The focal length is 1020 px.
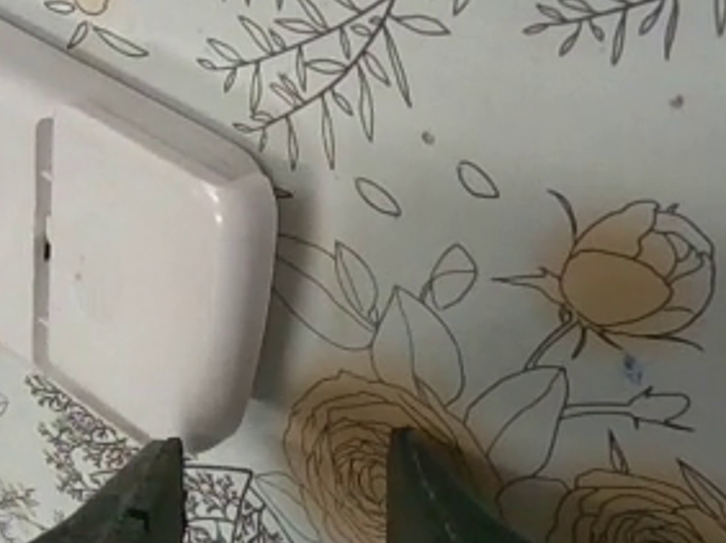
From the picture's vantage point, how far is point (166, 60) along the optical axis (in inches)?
5.90

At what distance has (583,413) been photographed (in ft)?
0.427

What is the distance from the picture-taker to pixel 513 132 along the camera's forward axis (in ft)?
0.399

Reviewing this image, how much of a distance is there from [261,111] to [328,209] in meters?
0.017

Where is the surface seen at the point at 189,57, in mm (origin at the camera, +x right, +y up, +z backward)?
(-25, 31, -147)

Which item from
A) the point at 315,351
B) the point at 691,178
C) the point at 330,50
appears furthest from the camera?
the point at 315,351

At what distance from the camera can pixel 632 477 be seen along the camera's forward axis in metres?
0.129

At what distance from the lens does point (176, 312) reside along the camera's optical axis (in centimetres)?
14.1

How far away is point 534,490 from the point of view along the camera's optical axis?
139 millimetres

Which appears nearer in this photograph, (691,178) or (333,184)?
(691,178)

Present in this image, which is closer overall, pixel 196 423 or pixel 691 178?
pixel 691 178

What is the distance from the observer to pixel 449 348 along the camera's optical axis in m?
0.139

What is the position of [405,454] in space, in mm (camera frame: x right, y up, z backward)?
(6, -25, -137)

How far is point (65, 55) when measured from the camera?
6.37 inches

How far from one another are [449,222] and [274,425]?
53 millimetres

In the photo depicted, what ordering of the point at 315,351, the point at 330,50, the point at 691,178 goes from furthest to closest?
the point at 315,351
the point at 330,50
the point at 691,178

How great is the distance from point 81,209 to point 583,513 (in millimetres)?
82

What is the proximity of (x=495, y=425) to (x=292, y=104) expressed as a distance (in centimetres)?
5.2

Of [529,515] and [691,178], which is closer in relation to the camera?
[691,178]

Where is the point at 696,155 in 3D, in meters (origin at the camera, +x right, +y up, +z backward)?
(0.035, 0.012, -0.110)

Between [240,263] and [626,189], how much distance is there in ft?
0.164

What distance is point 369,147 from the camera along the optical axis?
0.441 ft

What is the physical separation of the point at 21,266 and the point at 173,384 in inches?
1.32
